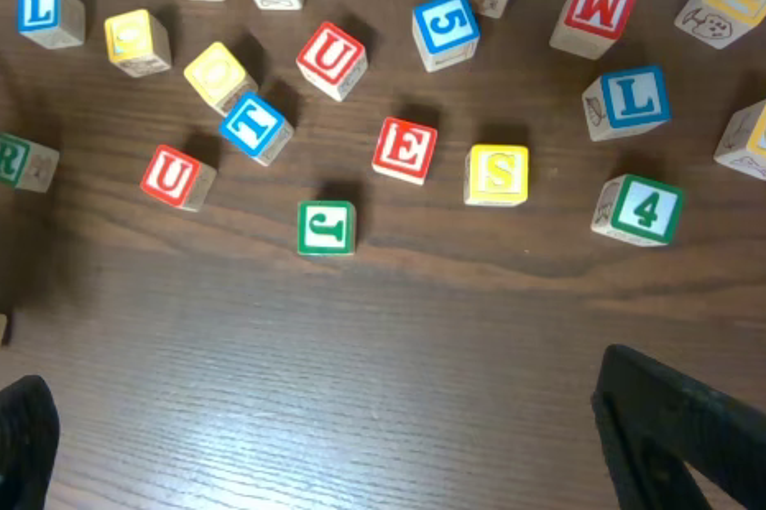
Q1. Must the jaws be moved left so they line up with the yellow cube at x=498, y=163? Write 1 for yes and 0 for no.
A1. 0

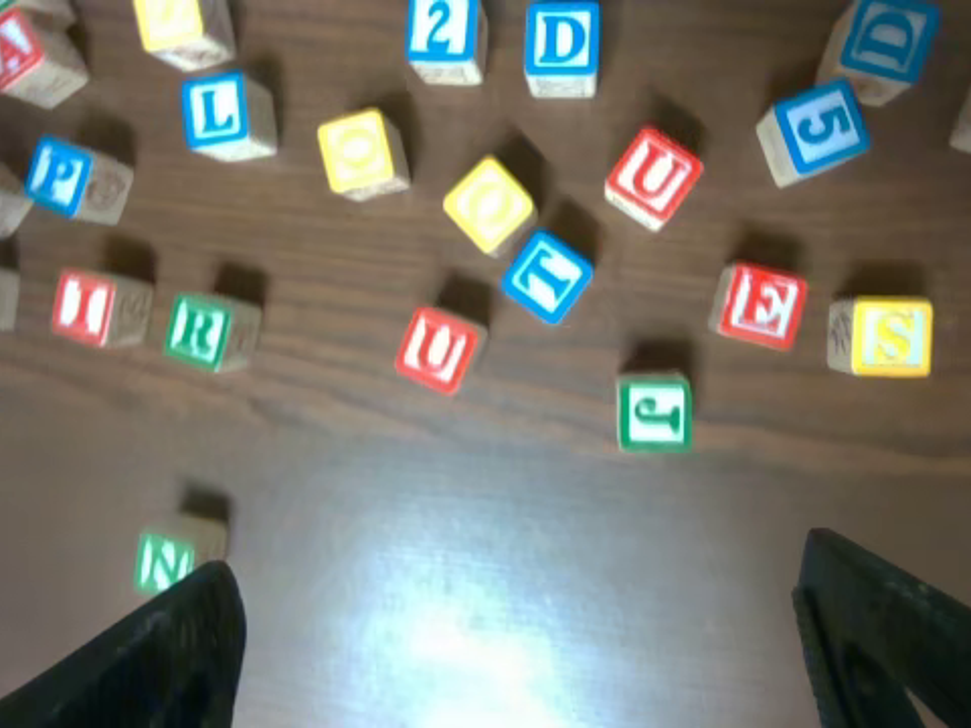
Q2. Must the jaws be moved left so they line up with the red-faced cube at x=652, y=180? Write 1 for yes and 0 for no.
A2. 0

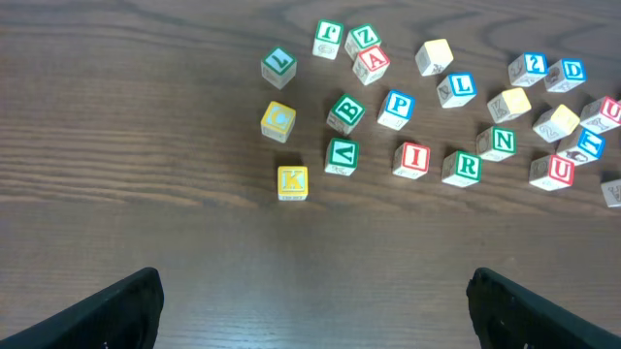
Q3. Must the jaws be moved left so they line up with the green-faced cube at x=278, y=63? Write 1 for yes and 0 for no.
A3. 1

